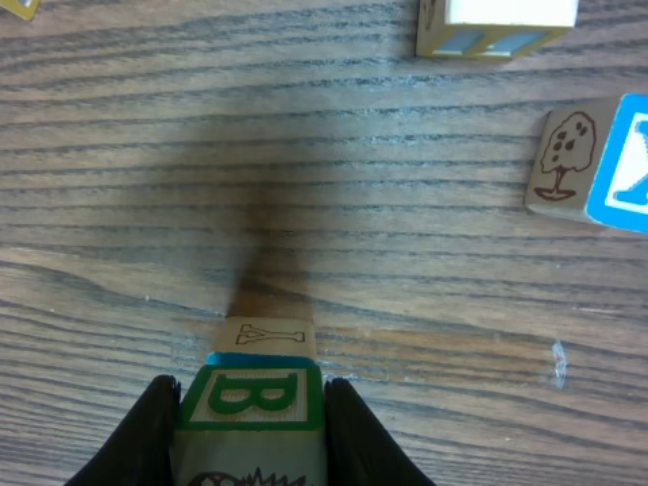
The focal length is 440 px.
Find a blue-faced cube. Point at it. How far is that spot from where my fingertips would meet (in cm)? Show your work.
Where the fingertips would meet: at (265, 402), depth ≈ 9.5 cm
Blue-faced cube: at (616, 173), depth ≈ 10.4 cm
Ahead = object depth - fingertip depth = 10.4 - 9.5 = 0.9 cm
Right of the fingertips ≈ 8.4 cm
Down from the fingertips ≈ -5.1 cm
Straight-line distance = √(ahead² + right² + down²) = √(0.9² + 8.4² + (-5.1)²) = 9.9 cm
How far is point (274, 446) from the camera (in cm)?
7.8
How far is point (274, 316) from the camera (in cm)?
14.6
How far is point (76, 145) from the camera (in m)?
0.142
